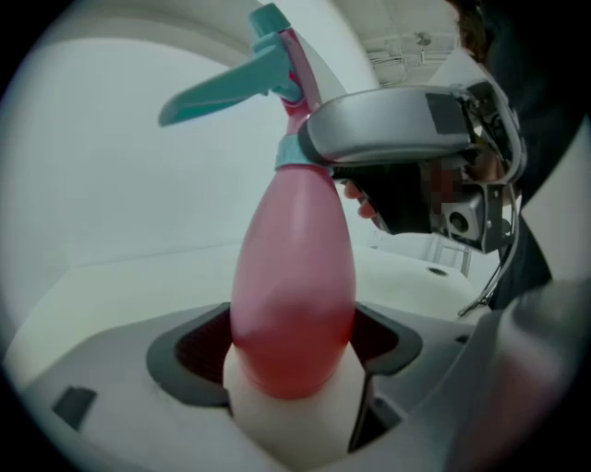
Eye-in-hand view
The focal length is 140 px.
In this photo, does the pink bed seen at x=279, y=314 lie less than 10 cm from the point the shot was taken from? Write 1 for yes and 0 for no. not in frame
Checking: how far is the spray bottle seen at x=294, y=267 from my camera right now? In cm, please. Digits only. 6.4
